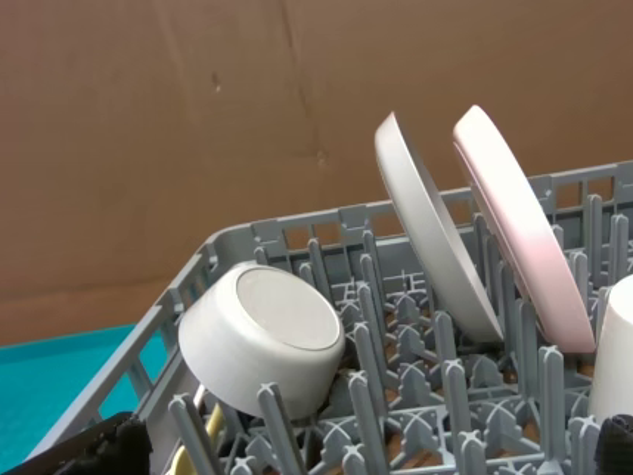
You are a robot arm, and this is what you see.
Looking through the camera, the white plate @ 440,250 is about 274 mm away.
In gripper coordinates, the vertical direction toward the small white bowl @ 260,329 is down.
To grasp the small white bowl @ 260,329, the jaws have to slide left.
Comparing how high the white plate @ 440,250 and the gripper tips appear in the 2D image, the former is higher.
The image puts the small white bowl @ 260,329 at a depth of 296 mm.
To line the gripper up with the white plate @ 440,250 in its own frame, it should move 38 mm to the right and 35 mm down.
